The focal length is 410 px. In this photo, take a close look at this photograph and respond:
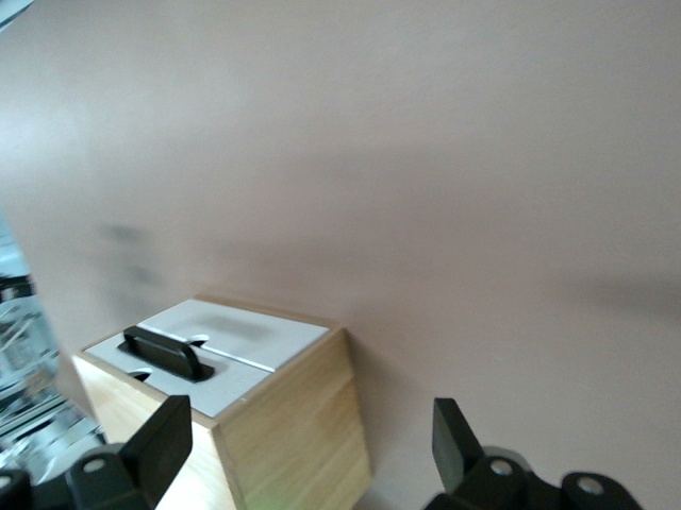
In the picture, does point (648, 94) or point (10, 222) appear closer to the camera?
point (648, 94)

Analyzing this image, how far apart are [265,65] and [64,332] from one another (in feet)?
4.255

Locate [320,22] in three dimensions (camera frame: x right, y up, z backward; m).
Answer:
(-0.022, 0.226, -0.393)

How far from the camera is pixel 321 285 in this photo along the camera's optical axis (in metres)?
0.519

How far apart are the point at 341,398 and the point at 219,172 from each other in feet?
1.130

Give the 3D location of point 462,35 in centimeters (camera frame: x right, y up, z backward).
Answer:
(9.4, 17.5, -32.2)

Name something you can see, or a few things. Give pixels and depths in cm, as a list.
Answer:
- cabinet (293, 425): 45.8 cm

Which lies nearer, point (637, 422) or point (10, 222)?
point (637, 422)

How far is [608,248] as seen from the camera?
0.312 metres

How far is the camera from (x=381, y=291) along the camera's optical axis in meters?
0.464

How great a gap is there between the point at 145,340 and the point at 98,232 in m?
0.500

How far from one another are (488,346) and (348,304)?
0.171 m

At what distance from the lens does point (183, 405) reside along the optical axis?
0.469 feet

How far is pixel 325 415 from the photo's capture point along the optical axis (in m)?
0.503

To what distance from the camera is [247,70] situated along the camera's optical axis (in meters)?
0.470

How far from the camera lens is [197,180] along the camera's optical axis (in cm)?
60.3

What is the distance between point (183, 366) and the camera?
0.459m

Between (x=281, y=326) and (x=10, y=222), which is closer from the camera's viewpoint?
(x=281, y=326)
